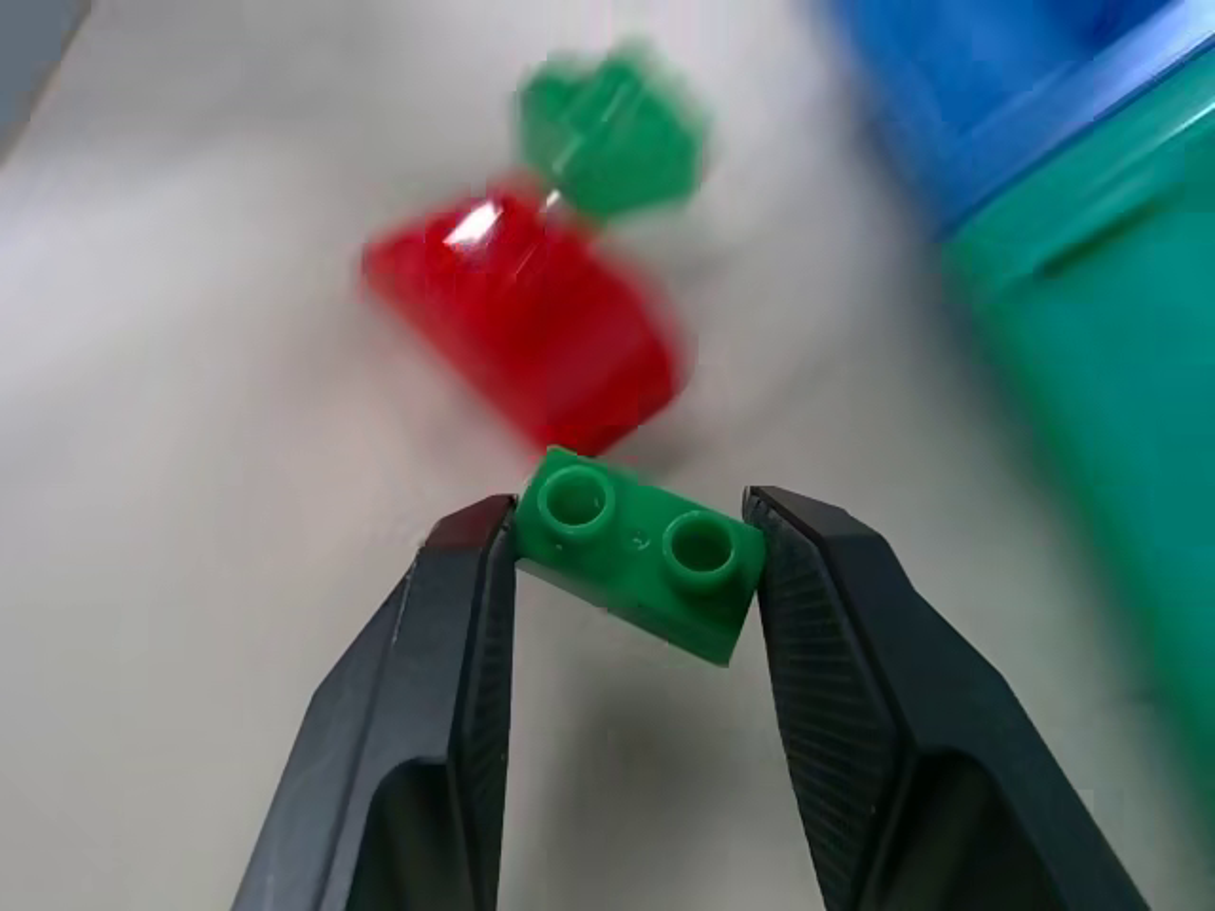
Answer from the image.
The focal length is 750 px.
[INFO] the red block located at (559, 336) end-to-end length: 5.4 centimetres
